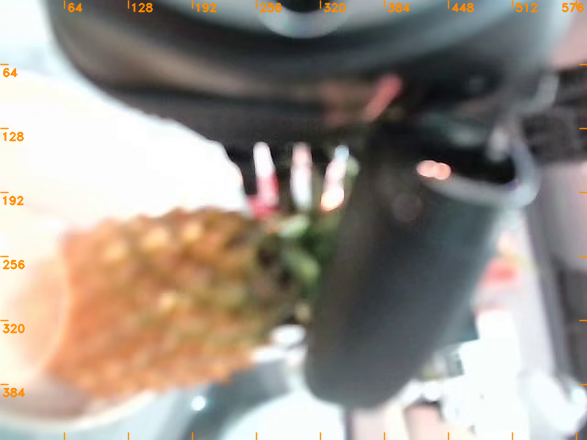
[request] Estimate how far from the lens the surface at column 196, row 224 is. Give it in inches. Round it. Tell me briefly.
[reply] Around 4 inches.
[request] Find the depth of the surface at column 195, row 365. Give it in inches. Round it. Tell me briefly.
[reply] It's roughly 5 inches from the lens.
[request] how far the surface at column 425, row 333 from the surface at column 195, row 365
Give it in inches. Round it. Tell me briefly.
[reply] It's about 4 inches.
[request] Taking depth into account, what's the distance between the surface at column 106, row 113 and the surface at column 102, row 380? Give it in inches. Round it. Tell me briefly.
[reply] It comes to 6 inches.
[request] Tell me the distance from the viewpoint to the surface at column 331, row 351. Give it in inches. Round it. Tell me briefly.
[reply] 3 inches.
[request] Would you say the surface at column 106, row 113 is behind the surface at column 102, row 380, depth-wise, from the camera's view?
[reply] yes
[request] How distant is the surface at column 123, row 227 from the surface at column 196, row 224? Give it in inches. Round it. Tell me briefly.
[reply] Looks like 1 inch.
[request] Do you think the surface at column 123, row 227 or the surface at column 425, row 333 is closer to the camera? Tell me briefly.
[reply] That's the surface at column 425, row 333.
